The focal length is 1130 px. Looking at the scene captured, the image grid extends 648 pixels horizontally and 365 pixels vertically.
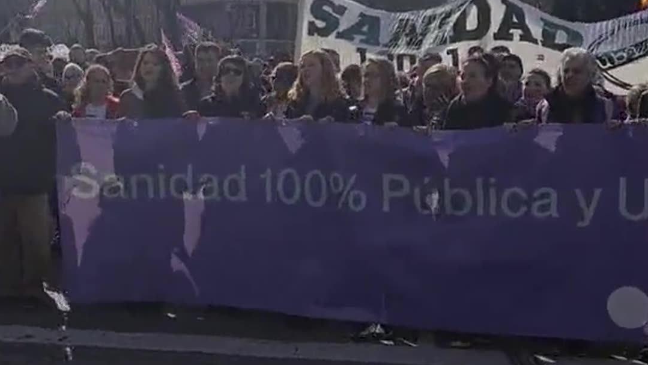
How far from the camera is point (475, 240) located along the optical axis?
6.50 meters

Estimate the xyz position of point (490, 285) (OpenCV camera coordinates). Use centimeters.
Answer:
(96, 60, 651)

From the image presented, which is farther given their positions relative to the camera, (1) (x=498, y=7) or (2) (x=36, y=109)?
(1) (x=498, y=7)

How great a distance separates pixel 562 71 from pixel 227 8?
224 ft

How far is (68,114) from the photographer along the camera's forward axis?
24.5 ft

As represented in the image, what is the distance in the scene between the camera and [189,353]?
6.52m

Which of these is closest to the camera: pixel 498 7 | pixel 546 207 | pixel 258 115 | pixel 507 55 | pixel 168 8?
pixel 546 207

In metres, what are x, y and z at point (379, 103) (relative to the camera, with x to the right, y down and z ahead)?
(0.37, -0.53, 7.53)

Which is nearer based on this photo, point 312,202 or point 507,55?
point 312,202

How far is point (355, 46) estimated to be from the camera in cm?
1163

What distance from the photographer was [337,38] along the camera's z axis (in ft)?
38.0

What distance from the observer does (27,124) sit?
24.3ft

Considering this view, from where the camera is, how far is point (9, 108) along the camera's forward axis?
5.78 metres

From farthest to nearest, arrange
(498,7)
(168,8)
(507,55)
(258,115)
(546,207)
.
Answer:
(168,8) → (498,7) → (507,55) → (258,115) → (546,207)

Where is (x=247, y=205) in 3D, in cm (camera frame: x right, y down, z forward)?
(-48, 14, 698)

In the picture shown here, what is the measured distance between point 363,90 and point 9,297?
2890 mm

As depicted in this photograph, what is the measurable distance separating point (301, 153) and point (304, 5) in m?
4.97

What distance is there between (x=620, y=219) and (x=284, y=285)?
2.07 m

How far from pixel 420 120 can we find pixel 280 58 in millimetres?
10730

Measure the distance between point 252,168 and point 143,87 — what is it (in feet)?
4.64

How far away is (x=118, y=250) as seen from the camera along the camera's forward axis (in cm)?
730

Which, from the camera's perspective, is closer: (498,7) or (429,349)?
(429,349)

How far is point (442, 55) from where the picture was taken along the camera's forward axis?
11243mm
